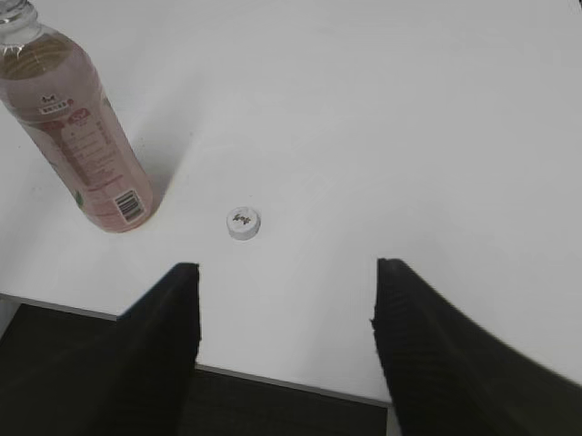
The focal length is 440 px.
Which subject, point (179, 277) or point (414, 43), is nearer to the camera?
point (179, 277)

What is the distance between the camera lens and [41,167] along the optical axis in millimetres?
460

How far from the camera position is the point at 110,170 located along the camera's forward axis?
1.164 feet

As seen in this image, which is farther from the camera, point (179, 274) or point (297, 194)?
point (297, 194)

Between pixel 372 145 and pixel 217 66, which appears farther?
pixel 217 66

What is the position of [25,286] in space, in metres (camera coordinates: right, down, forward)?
(-0.226, 0.072, 0.381)

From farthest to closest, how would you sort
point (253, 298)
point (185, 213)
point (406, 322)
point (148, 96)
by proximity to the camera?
point (148, 96)
point (185, 213)
point (253, 298)
point (406, 322)

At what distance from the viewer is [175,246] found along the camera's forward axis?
40.1 centimetres

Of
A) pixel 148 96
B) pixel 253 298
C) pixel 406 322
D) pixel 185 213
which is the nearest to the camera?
pixel 406 322

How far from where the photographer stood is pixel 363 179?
43.8cm

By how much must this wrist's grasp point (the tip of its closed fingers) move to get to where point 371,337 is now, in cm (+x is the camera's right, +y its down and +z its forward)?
(6.2, 8.0, 22.6)

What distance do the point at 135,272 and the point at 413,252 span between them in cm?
24.1

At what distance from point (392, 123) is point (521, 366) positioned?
43.0cm

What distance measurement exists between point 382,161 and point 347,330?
0.589 ft

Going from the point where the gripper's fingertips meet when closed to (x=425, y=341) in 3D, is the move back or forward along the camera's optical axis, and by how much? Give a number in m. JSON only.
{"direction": "back", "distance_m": 0.038}

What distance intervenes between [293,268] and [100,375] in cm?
31.6

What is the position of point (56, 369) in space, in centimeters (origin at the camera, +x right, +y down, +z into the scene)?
(-3.8, 2.7, 7.3)

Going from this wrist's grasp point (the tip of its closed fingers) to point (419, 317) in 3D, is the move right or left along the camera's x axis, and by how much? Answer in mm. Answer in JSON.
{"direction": "right", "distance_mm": 26}

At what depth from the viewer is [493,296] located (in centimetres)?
36.3

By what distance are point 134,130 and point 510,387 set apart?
1.585 feet

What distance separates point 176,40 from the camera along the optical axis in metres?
0.581

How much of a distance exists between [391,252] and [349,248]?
36 millimetres

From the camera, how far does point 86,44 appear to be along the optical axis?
583 millimetres

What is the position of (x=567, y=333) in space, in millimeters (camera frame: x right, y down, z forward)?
(210, 102, 344)

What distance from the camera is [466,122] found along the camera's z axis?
478 mm

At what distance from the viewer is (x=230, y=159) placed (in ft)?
1.510

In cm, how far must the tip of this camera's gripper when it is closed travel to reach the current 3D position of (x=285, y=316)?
24.7
